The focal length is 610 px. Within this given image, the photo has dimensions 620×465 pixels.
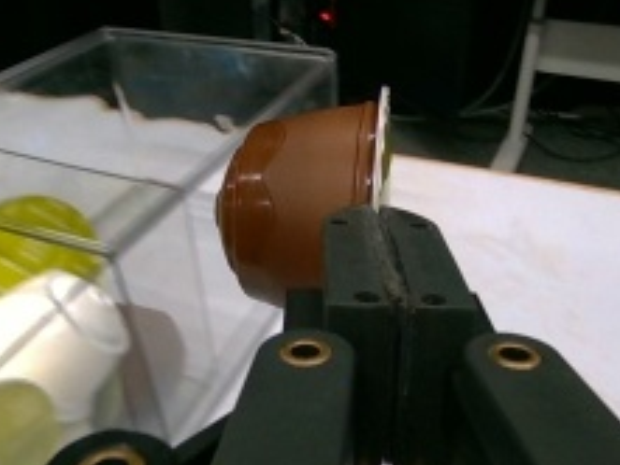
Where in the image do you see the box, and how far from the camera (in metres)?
[79, 130], 0.369 metres

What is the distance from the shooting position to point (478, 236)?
1.226ft

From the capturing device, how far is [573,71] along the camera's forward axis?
1.66m

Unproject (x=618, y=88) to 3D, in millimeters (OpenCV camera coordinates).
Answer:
(1017, -476, 1979)

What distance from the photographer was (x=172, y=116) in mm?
391

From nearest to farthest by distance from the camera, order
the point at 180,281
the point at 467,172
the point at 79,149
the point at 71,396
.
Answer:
1. the point at 71,396
2. the point at 180,281
3. the point at 79,149
4. the point at 467,172

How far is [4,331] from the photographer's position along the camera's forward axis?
0.19m

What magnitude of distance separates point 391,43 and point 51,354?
1644 millimetres

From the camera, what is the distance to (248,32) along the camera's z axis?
1531mm

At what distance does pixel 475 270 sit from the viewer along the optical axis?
1.137 ft

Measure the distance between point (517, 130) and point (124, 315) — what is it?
1713mm

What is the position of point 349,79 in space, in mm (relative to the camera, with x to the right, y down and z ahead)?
(124, -475, 1894)

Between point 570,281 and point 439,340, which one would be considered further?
point 570,281

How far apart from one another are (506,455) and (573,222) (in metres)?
0.35

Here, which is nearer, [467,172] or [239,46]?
[239,46]

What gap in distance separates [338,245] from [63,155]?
0.30 m

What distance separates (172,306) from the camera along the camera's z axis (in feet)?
0.73

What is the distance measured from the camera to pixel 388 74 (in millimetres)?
1746
